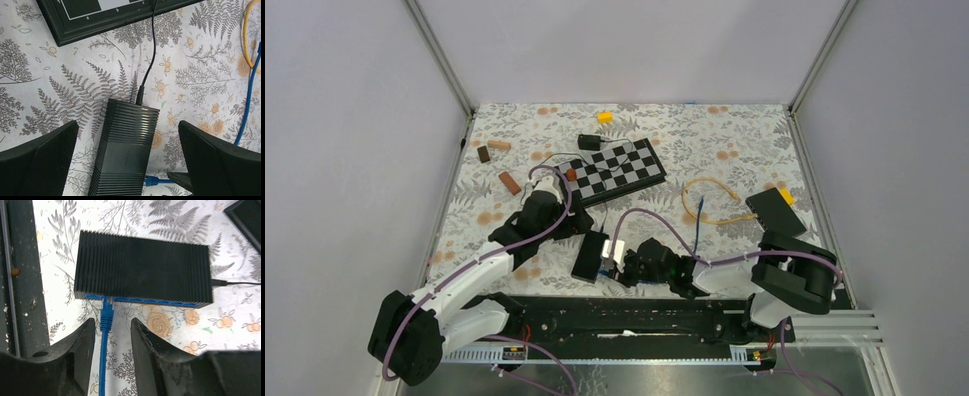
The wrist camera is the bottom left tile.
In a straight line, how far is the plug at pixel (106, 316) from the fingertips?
approx. 0.9 inches
